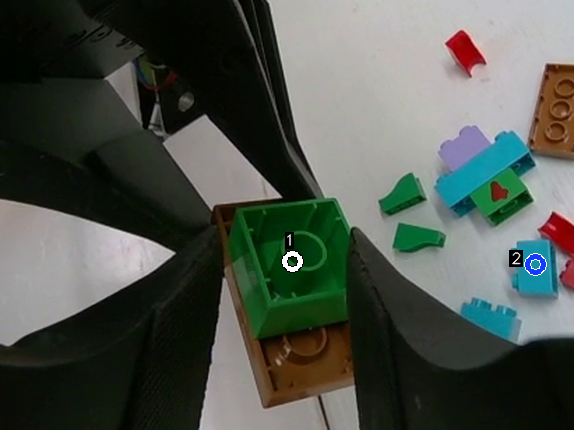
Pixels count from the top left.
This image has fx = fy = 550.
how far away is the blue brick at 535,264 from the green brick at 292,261 22.5 centimetres.
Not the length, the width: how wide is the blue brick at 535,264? 2.4 centimetres.
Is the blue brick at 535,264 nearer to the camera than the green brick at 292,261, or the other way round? The green brick.
